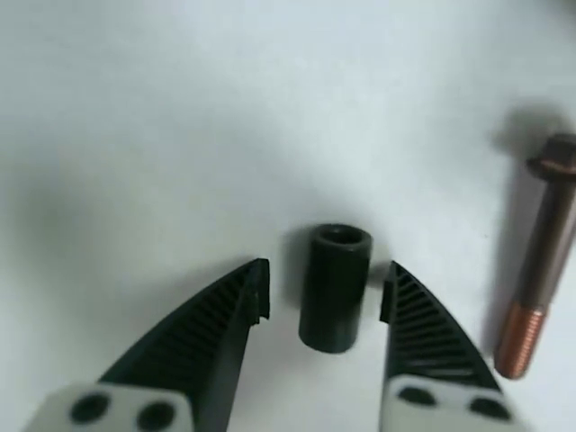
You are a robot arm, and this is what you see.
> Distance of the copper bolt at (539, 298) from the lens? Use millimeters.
122 millimeters
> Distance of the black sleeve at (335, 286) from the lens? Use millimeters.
120 millimeters
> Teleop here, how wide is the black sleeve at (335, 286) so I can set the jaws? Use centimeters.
1.8 centimeters
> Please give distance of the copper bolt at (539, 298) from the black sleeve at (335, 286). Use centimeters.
6.1 centimeters
